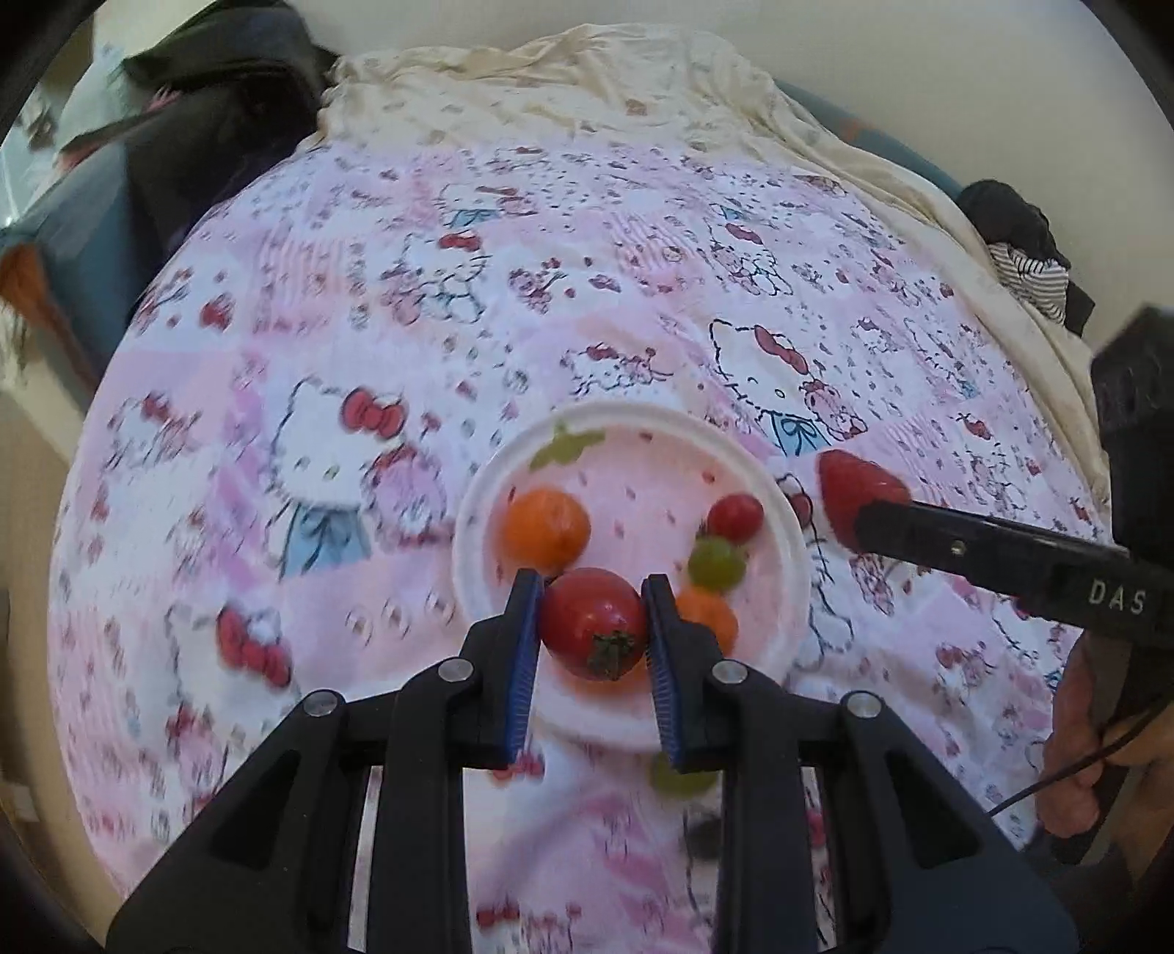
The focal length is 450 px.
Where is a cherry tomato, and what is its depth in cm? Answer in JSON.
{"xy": [735, 518], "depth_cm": 24.9}
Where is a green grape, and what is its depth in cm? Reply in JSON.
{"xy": [715, 561], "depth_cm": 23.8}
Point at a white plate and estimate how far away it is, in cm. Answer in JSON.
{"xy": [646, 485], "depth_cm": 27.9}
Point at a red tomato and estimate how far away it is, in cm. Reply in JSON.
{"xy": [593, 627], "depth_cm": 9.9}
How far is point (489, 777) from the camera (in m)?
0.163
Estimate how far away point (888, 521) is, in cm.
12.6
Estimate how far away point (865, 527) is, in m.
0.133
